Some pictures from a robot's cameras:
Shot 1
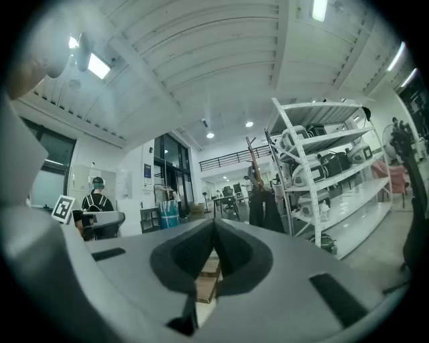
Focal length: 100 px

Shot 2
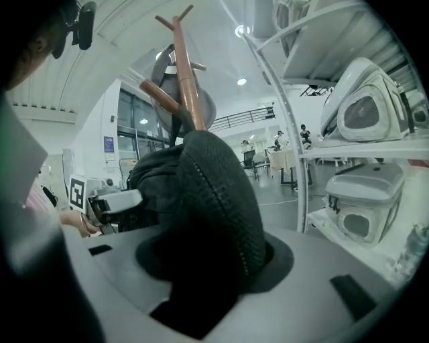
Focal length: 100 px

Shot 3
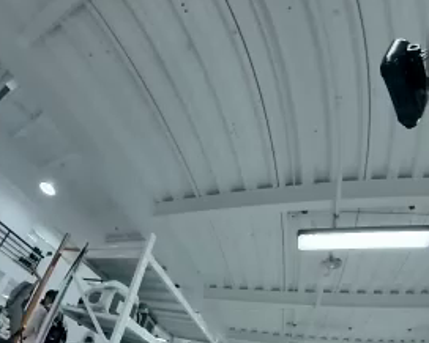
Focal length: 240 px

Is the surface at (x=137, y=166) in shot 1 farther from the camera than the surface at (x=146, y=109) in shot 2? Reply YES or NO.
NO.
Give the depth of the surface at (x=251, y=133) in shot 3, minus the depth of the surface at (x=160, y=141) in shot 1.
-254 centimeters.
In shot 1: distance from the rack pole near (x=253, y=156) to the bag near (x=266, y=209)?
57 centimeters.
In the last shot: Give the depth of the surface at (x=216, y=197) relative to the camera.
236 centimeters.
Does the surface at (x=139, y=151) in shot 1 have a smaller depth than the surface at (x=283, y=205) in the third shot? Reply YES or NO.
NO.
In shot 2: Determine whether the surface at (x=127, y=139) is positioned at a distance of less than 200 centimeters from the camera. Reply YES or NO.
NO.
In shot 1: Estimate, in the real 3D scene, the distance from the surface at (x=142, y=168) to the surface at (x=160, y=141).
219 centimeters.
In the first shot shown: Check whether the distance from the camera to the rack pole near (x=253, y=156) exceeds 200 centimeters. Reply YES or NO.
NO.
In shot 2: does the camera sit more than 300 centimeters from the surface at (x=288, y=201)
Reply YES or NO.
NO.
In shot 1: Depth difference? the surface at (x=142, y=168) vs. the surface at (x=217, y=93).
122 centimeters.
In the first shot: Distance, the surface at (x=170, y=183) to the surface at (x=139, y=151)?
217 centimeters.
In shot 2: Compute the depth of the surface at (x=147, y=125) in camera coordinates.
385 centimeters.
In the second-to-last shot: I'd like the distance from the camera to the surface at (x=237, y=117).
531 centimeters.
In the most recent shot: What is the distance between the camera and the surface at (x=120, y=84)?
176 centimeters.
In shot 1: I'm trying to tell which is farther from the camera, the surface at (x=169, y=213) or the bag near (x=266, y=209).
The surface at (x=169, y=213).
